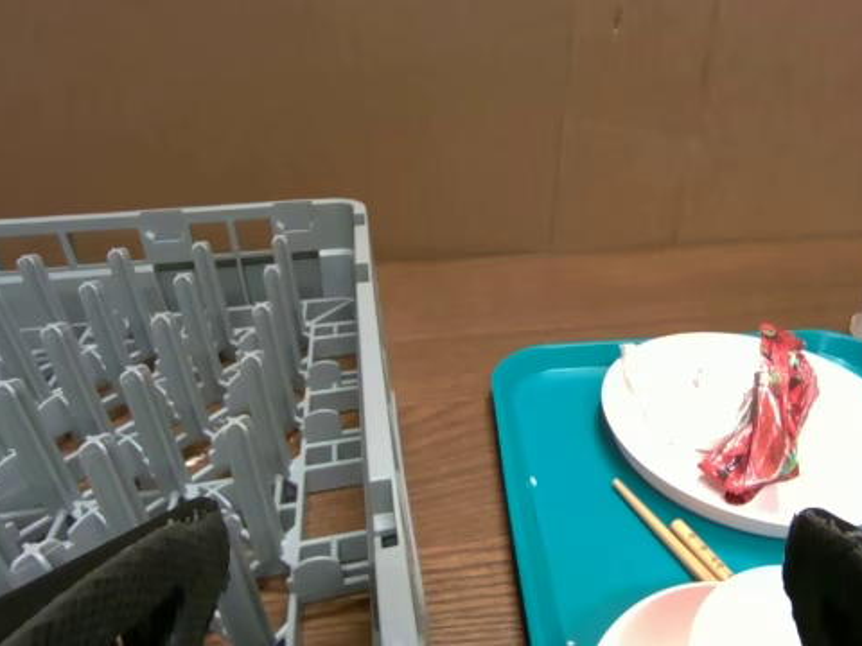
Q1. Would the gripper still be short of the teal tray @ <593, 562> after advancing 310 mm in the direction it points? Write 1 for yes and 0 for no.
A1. 0

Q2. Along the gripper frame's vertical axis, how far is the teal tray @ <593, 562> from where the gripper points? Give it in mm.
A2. You'd move 160 mm down.

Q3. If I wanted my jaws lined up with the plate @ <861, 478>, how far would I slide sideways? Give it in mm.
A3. My estimate is 202 mm to the right.

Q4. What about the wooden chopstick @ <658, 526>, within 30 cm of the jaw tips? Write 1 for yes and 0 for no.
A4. 1

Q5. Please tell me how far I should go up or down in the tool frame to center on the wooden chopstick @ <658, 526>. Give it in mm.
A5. Shift 154 mm down.

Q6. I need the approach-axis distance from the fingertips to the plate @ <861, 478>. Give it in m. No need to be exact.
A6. 0.19 m along the approach axis.

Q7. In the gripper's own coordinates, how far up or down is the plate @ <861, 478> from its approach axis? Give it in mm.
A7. It's 154 mm down in the gripper's frame.

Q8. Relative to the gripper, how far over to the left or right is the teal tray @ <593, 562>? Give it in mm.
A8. 42 mm to the right, approximately.

